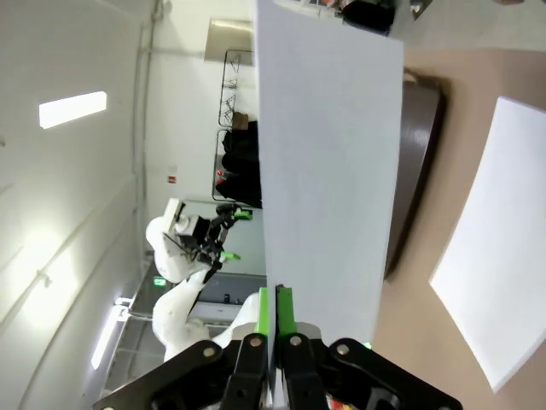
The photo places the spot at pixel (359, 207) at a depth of 15.1 cm.
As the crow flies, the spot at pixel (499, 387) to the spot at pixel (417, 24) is 240.1 cm.
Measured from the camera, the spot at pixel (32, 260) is 180.9 cm away.
